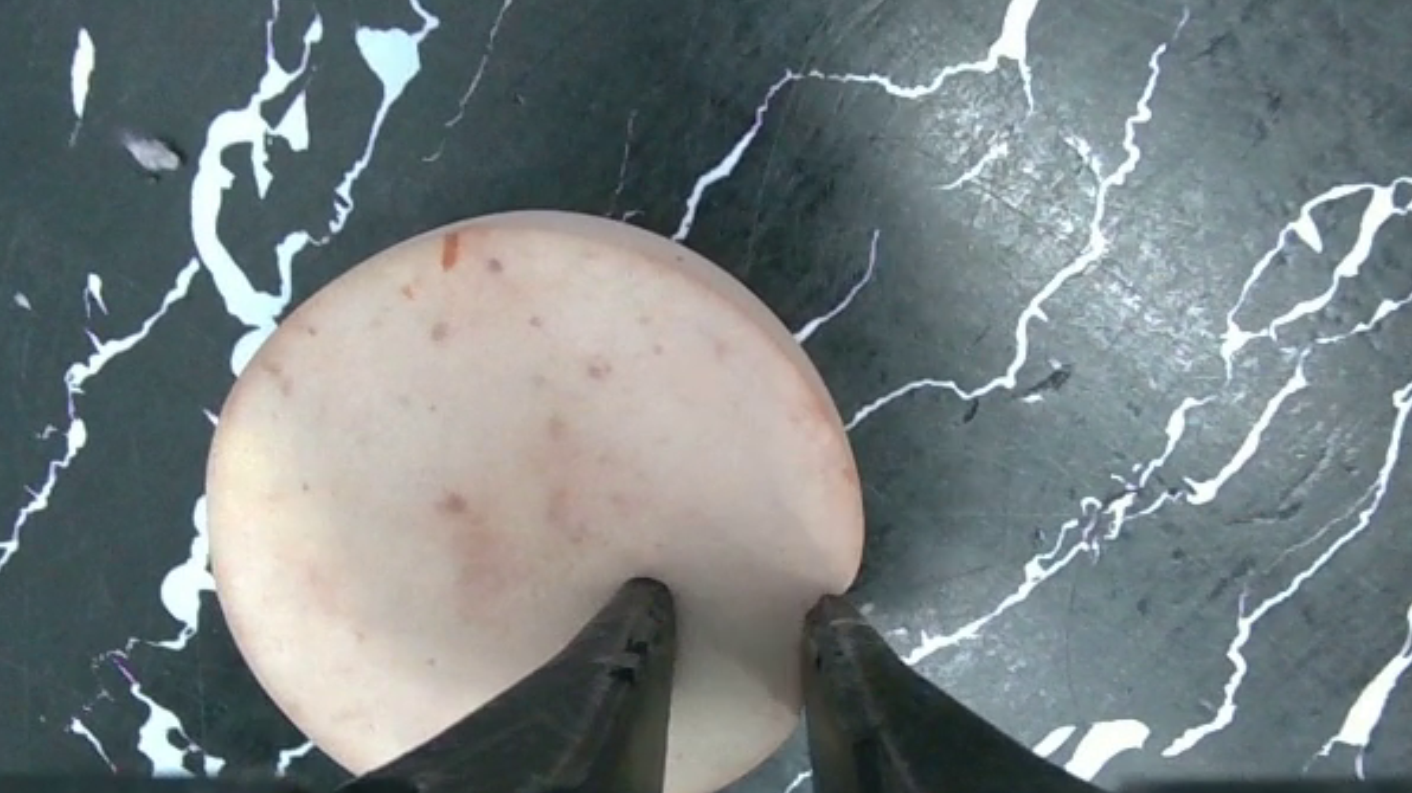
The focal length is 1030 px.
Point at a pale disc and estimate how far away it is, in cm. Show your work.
Position in the image: (527, 427)
Edge pixels: (209, 464), (861, 537)
Size in the image = √((861 - 209)² + (537 - 464)²) = 656 px
Physical size ≈ 8.6 cm
Distance = focal length × physical size / size in the image = 1030 × 8.6 / 656 = 13.5 cm
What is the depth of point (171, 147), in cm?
13.0
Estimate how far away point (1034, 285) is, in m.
0.13
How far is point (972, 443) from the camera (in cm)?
14.1
